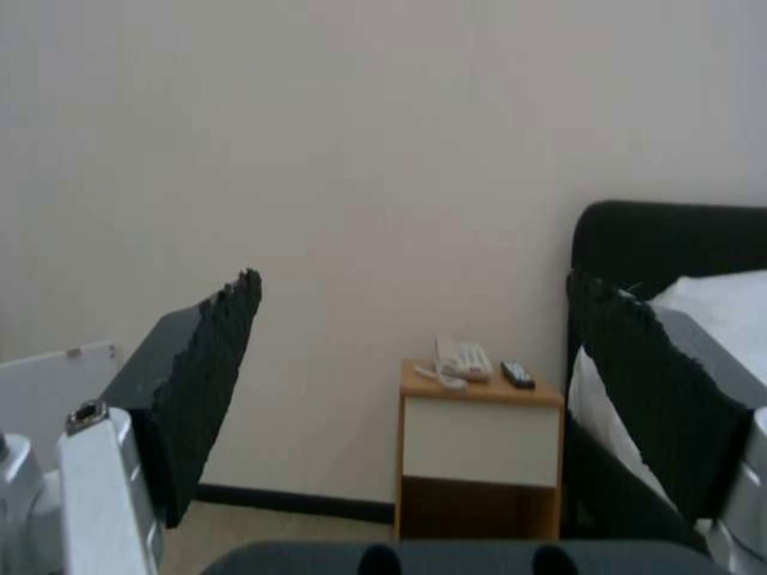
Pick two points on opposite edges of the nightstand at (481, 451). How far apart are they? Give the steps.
Real size: about 38.2 cm
Edges: (398, 448), (561, 454)
Size in the image = sqrt((561 - 398)^2 + (454 - 448)^2) = 163 px
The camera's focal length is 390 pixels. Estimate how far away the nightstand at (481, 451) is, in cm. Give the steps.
Depth = focal length * real size / size in the image = 390 * 38.2 / 163 = 91.4 cm
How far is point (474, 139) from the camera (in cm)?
124.1
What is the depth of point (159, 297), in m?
1.327
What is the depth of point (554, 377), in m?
1.251
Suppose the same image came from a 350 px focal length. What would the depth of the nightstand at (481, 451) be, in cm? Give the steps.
Depth = focal length * real size / size in the image = 350 * 38.2 / 163 = 82.0 cm
